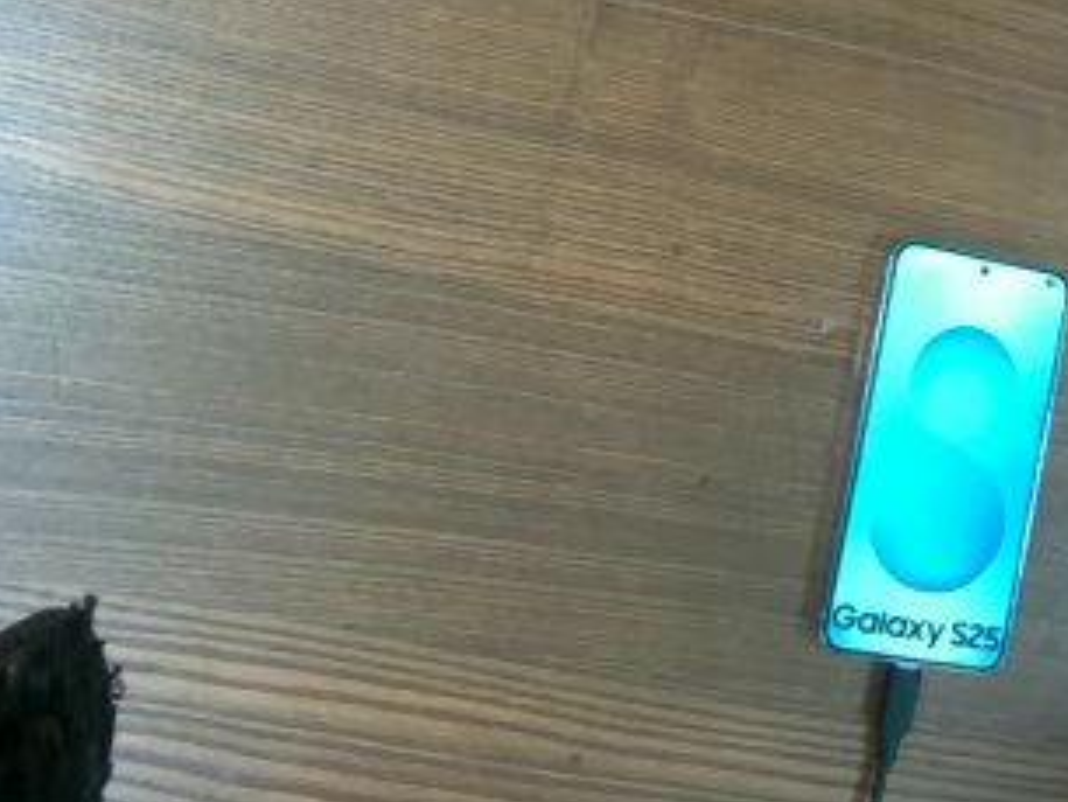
In camera coordinates, the phone has a depth of 40.2 centimeters.
In the real world, the longest dimension of the phone is about 14.5 centimeters.
The width across the phone works out to 6.8 centimeters.
